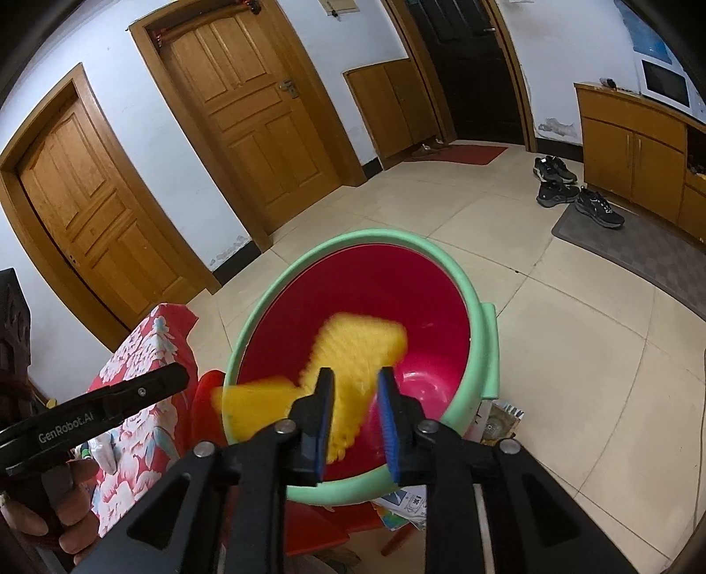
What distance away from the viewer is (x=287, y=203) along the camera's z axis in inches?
75.48

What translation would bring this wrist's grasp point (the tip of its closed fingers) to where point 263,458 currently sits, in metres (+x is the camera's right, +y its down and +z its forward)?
(-0.026, 0.005, -0.065)

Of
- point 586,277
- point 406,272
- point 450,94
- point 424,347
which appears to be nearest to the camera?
point 406,272

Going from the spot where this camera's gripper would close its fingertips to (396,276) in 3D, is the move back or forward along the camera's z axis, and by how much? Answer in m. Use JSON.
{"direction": "forward", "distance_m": 0.155}

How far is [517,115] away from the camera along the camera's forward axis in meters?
1.398

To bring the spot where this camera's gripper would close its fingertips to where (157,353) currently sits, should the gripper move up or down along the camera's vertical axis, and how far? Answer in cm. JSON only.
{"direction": "down", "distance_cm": 2.6}

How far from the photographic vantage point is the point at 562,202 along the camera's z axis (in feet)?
3.082

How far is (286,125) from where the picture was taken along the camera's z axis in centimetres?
162.4

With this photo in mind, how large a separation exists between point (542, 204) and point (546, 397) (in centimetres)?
94.1

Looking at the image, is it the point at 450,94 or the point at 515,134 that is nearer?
the point at 515,134

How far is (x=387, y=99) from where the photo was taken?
1675mm

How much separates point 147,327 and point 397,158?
2.193 meters

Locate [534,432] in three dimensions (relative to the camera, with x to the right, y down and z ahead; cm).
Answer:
(42.7, 29.6, 48.8)

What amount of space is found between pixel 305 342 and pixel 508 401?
1.778ft

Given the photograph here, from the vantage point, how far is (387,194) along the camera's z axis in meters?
1.657

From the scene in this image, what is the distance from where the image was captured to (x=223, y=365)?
3.681 ft

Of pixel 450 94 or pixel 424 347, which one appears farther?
pixel 450 94

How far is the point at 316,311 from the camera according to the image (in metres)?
0.327

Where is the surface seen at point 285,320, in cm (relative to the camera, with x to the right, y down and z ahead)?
(-8.0, 1.6, 31.1)

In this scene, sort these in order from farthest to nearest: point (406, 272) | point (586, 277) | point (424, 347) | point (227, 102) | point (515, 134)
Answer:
point (515, 134) > point (227, 102) > point (586, 277) > point (424, 347) > point (406, 272)

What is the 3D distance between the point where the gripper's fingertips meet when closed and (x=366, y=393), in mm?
27

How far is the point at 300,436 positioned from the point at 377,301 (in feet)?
0.842

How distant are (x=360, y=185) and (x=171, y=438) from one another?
81.19 inches

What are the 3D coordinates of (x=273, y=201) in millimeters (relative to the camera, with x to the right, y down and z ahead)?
(-597, -785, 1843)

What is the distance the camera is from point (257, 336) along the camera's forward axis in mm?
287

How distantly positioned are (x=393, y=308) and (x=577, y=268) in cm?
84.0

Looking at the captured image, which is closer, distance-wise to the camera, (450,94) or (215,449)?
(215,449)
